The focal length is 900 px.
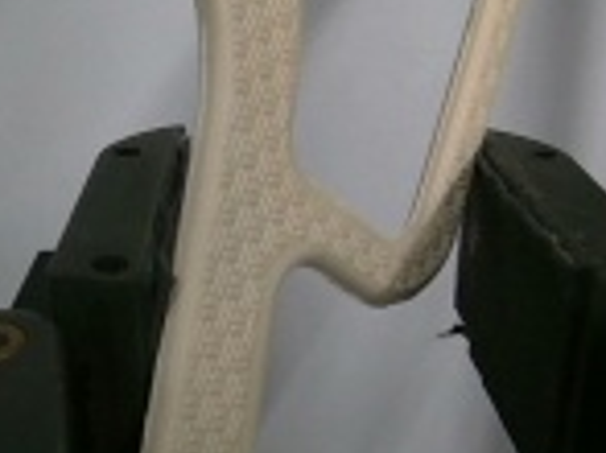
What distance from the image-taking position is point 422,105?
6.19 inches

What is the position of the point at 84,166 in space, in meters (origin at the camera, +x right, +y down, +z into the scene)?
(-0.033, -0.009, 0.134)

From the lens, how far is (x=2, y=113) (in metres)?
0.131

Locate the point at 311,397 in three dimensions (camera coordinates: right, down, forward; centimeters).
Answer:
(0.1, 2.5, 13.5)

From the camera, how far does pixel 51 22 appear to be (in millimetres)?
138

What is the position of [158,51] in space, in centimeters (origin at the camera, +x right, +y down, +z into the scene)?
(-2.3, -2.8, 14.3)

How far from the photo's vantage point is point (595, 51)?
0.572 ft

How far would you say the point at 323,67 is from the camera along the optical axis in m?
0.153

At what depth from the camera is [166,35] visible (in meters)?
0.144

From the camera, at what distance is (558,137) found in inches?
6.50

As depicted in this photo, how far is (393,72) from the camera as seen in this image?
15.7 cm

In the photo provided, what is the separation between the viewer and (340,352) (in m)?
0.138
